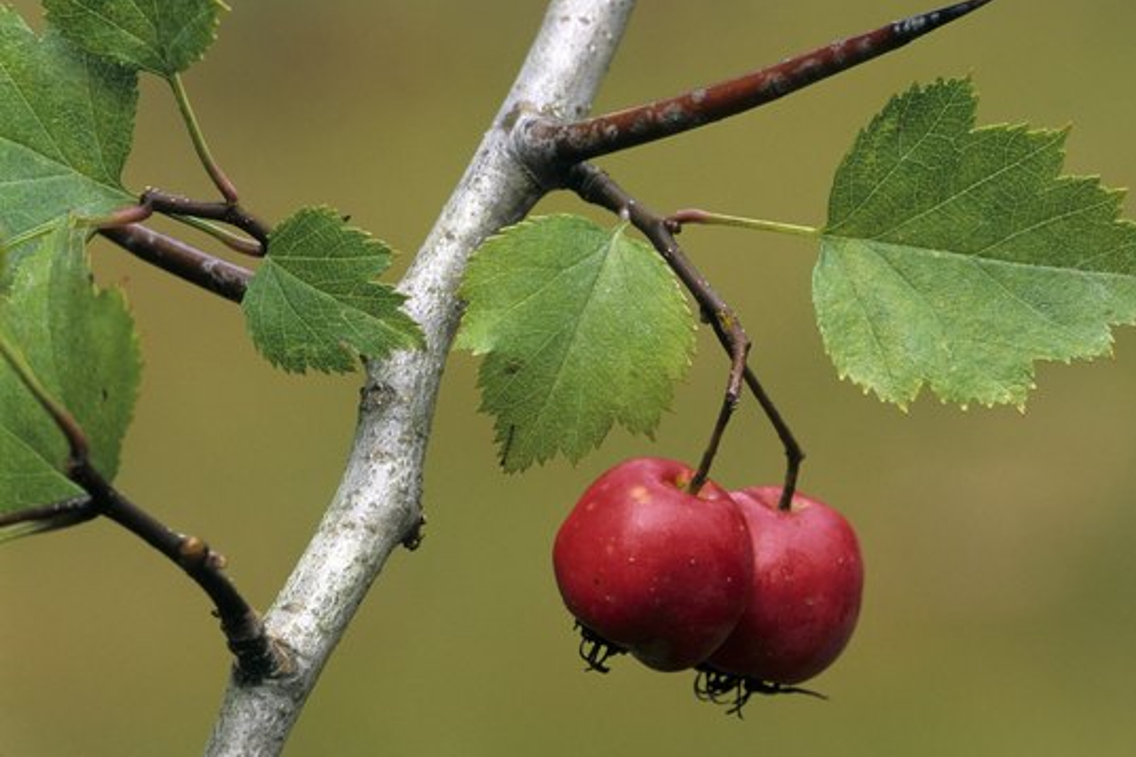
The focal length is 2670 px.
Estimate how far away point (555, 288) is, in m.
0.20
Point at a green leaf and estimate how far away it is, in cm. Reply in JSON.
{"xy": [974, 254], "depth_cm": 20.0}
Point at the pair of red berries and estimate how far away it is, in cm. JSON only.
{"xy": [709, 576], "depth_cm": 20.8}
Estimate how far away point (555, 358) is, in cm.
20.2
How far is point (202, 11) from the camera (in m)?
0.19
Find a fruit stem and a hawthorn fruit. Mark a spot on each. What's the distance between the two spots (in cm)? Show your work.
Fruit stem: pixel (711, 316), depth ≈ 19.6 cm
Hawthorn fruit: pixel (654, 563), depth ≈ 20.7 cm
Gap in the image plane ≈ 2.0 cm
Depth gap = 20.7 − 19.6 = 1.1 cm
Distance = √(gap in the image plane² + depth gap²) = √(2.0² + 1.1²) = 2.3 cm
